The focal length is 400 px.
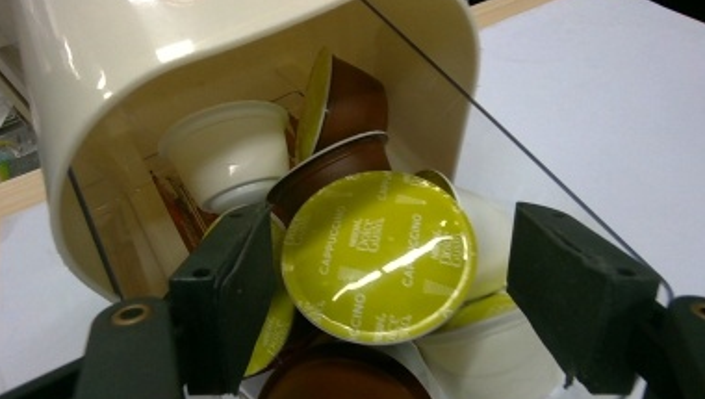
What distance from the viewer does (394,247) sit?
9.1 cm

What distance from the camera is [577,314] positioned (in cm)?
7.2

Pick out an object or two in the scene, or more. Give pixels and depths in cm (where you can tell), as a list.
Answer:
- cream dispenser (247, 80)
- green-lidded capsule (381, 257): 9.0 cm

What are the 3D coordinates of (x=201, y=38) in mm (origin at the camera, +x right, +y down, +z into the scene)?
(-30, -32, 79)

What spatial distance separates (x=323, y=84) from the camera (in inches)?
6.01

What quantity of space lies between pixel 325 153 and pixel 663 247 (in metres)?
0.273

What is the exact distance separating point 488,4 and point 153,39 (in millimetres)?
523

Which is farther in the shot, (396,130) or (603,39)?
(603,39)

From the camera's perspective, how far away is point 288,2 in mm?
85

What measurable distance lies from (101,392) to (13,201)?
1.410 feet

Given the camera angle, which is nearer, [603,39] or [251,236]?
[251,236]

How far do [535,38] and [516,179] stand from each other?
8.57 inches

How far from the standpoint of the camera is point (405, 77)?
0.158 m

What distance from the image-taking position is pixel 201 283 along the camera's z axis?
0.215 feet

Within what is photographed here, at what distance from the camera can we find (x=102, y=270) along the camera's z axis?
10.2 cm

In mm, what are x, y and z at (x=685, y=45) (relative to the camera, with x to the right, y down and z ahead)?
(352, -163, 416)

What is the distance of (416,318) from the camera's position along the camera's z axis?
0.082 meters

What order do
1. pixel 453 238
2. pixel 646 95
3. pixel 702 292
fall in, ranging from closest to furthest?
pixel 453 238 < pixel 702 292 < pixel 646 95
